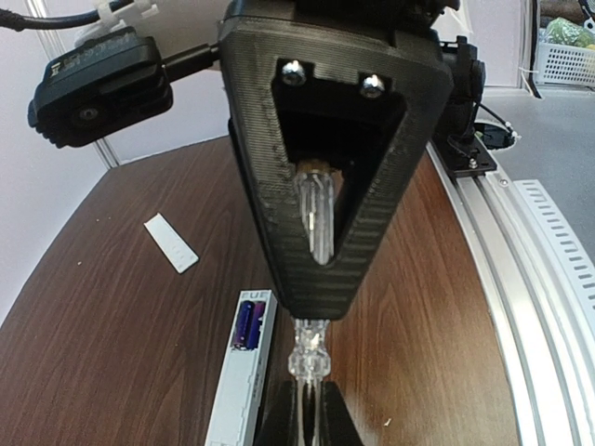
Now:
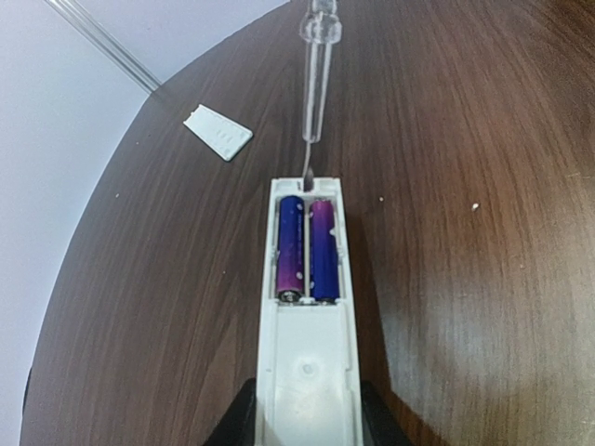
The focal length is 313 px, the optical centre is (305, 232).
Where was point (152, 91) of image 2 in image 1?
[110, 167]
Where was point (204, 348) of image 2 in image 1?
[162, 386]
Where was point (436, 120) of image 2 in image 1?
hidden
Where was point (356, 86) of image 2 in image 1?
hidden
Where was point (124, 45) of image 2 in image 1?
hidden
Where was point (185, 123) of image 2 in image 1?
[145, 225]
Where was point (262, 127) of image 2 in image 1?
[205, 256]
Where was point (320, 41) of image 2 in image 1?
moved
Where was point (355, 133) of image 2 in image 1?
[260, 279]
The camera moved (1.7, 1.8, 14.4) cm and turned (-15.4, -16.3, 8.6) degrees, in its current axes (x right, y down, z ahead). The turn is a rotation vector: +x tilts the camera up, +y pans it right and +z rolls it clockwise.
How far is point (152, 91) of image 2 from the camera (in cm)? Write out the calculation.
Same point in image 1: (110, 167)
Lens distortion: too large to triangulate
Estimated depth: about 61.9 cm
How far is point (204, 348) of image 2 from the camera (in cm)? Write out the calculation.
Same point in image 1: (162, 386)
Lens distortion: too large to triangulate
Estimated depth: about 15.1 cm
